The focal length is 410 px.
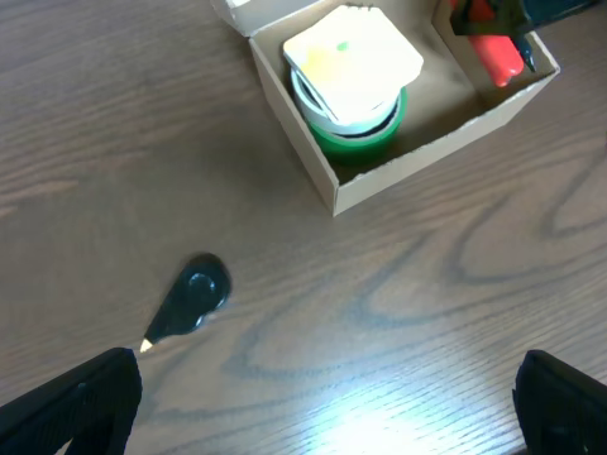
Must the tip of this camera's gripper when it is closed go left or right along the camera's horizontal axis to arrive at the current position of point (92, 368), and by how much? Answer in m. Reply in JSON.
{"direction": "left", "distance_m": 0.045}

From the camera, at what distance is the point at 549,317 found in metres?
0.350

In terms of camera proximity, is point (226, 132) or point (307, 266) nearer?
point (307, 266)

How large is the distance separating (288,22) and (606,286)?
13.95 inches

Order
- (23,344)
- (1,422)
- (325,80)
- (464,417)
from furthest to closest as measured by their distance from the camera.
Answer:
(23,344) → (464,417) → (325,80) → (1,422)

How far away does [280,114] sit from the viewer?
14.44 inches

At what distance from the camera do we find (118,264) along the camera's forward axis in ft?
1.252

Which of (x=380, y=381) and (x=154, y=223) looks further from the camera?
(x=154, y=223)

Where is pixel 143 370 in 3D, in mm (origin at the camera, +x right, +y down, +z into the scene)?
(-139, 125, 362)

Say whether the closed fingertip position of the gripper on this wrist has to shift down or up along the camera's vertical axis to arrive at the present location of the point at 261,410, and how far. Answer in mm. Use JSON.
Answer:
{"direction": "down", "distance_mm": 122}

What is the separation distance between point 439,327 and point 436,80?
0.238 metres

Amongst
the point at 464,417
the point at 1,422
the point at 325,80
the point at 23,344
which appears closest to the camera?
the point at 1,422

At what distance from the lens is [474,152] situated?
1.254 ft

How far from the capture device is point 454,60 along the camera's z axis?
0.401 meters

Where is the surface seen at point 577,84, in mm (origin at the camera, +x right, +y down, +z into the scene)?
(271, -142, 390)

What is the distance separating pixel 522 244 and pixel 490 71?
0.159 meters

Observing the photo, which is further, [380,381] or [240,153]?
[240,153]

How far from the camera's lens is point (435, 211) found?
14.70 inches

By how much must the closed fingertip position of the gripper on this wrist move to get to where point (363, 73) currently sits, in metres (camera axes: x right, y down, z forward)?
(0.041, -0.147, 0.205)

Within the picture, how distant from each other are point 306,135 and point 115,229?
21.2cm

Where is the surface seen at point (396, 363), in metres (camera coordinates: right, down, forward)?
(0.081, 0.118, 0.351)

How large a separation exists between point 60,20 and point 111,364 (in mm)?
474

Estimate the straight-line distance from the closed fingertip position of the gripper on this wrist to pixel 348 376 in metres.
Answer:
0.275

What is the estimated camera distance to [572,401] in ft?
0.235

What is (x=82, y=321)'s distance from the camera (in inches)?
14.71

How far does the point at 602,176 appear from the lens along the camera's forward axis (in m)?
0.371

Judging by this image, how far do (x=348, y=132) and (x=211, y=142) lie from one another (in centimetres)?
14.6
